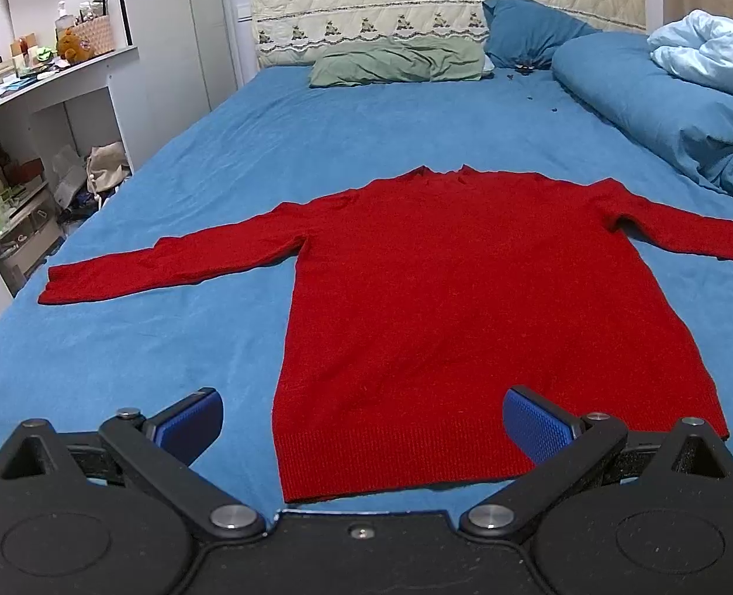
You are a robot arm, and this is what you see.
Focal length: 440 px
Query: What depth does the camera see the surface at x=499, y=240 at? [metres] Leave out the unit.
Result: 0.541
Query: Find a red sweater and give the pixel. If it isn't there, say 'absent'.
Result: x=460, y=308
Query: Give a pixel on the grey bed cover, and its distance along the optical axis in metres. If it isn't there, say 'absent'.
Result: absent
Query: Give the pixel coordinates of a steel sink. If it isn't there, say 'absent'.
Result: absent
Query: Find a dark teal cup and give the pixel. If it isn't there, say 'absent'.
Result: absent
